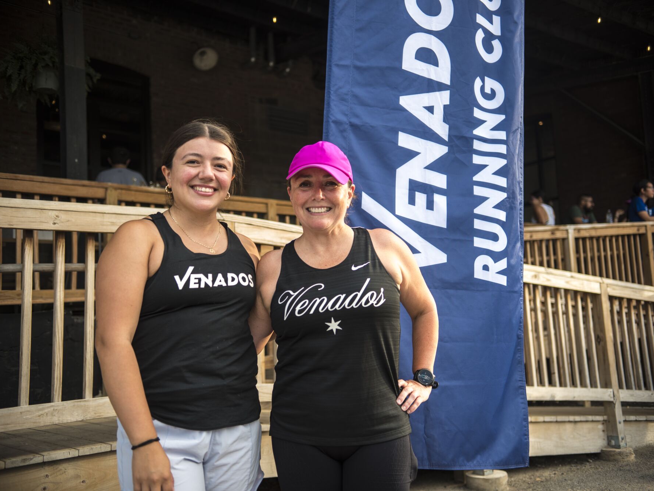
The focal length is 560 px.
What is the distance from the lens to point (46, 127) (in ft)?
28.1

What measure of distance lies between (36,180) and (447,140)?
12.6 ft

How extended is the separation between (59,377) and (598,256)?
7.37 meters

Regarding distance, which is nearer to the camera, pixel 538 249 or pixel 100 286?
pixel 100 286

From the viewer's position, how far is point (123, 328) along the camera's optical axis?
161 centimetres

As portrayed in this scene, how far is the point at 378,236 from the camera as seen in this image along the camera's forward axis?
6.76ft

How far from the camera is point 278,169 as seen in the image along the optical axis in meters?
10.6

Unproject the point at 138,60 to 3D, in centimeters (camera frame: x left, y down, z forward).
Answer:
(309, -303, 918)

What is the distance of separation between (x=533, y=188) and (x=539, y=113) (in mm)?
1762

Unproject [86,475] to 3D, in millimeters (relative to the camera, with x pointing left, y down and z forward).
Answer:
(1113, 1062, 2602)

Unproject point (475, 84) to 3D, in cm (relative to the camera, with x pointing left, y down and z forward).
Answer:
(-89, -97, 331)

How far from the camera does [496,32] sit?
3481mm

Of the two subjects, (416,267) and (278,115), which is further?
(278,115)

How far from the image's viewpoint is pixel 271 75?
10.7 metres

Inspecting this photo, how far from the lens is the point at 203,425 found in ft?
5.58

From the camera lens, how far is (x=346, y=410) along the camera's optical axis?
1798 millimetres

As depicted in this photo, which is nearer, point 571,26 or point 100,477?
point 100,477

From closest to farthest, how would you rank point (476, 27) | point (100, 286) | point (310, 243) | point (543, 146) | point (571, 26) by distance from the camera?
point (100, 286)
point (310, 243)
point (476, 27)
point (571, 26)
point (543, 146)

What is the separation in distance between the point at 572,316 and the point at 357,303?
11.9ft

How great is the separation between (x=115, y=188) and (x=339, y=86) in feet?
11.1

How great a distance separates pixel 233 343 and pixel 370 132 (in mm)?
1494

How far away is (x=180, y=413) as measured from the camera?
5.54ft

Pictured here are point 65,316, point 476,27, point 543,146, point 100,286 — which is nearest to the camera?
point 100,286
